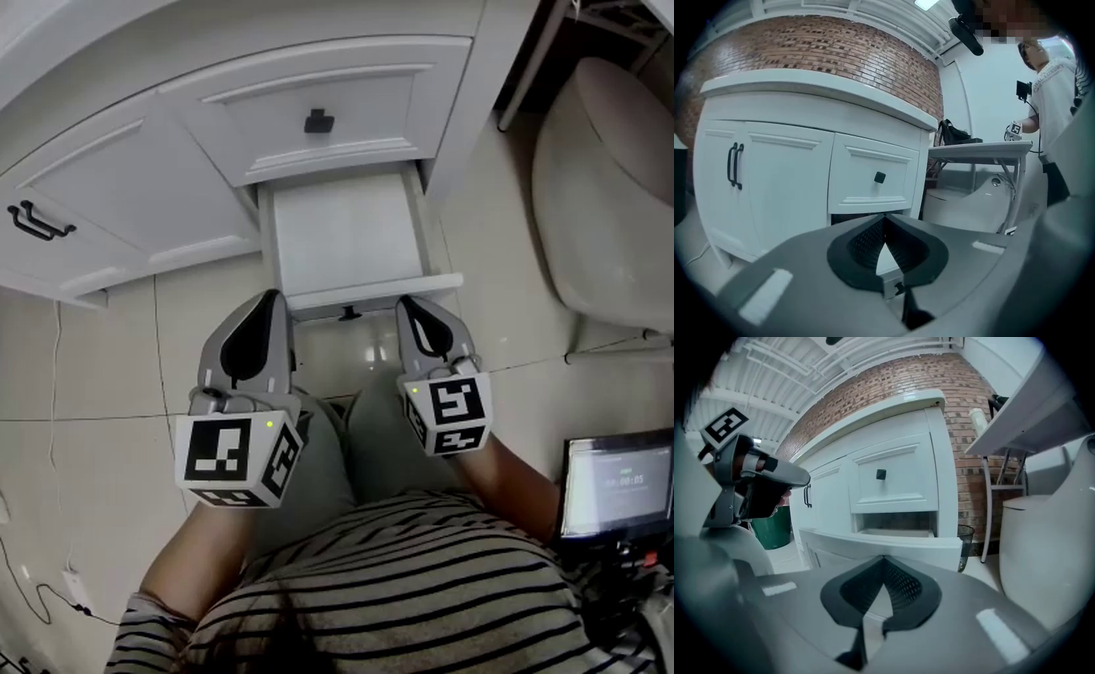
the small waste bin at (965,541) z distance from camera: 44 cm.
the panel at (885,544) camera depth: 11 cm.
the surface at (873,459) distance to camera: 30 cm.
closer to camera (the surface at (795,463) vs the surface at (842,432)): The surface at (842,432).
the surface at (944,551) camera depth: 9 cm.
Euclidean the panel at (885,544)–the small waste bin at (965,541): 56 cm.
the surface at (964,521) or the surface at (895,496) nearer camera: The surface at (895,496).
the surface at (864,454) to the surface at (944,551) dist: 34 cm.
